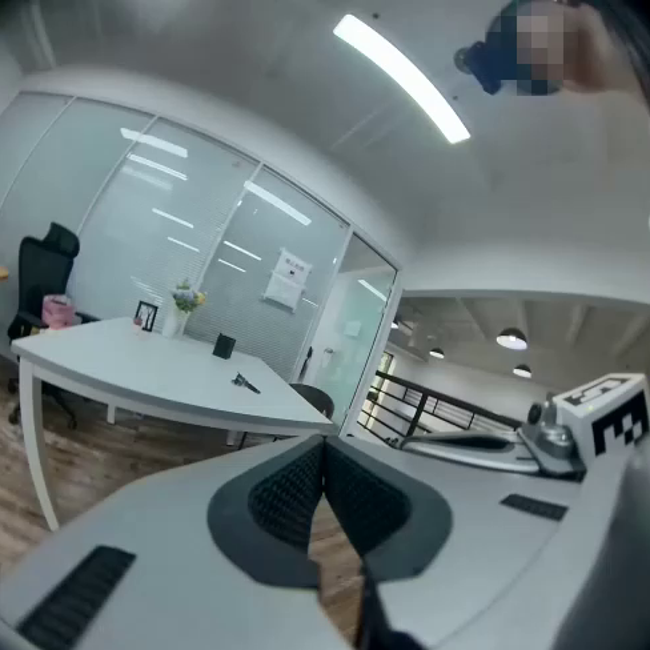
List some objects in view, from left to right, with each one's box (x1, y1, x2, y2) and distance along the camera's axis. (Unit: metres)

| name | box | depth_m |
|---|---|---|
| black photo frame | [135, 301, 159, 332] | 0.907 |
| white flower vase | [161, 298, 190, 338] | 0.994 |
| black office chair | [238, 384, 334, 449] | 1.543 |
| white paper sheet | [264, 272, 302, 312] | 1.747 |
| white paper sheet | [273, 248, 313, 288] | 1.775 |

